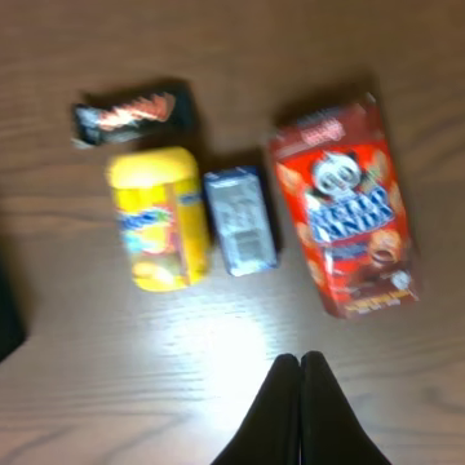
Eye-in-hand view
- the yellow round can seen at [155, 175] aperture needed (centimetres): 5.6
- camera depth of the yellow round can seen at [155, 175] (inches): 10.6
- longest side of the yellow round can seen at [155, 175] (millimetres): 94
